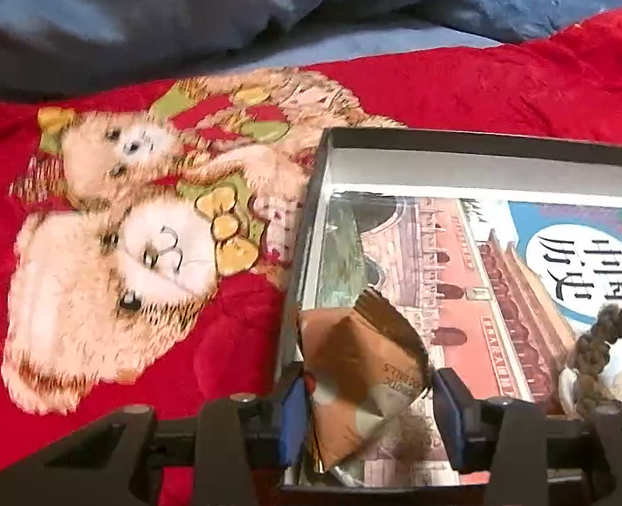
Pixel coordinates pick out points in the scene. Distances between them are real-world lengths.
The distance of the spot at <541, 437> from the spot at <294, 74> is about 42.6 cm.
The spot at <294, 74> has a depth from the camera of 44.9 cm.
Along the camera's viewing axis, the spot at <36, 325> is 22.2 cm out.
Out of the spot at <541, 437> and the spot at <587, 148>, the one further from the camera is the spot at <587, 148>.
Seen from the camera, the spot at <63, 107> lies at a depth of 39.6 cm.
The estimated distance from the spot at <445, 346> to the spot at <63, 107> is 38.3 cm.
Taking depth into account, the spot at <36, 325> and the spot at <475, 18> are 64.9 cm apart.
